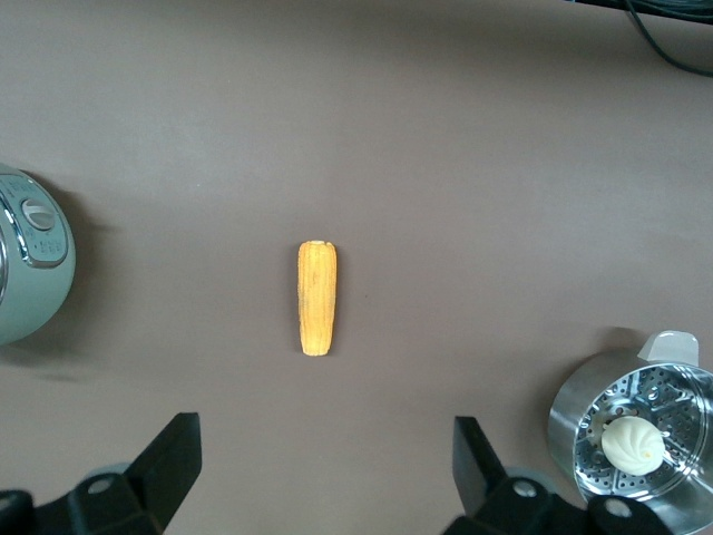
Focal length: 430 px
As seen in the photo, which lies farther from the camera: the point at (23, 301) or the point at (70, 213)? The point at (70, 213)
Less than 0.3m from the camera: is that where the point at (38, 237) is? No
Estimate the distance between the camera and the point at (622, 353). 0.603m
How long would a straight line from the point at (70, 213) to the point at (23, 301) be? 0.147m
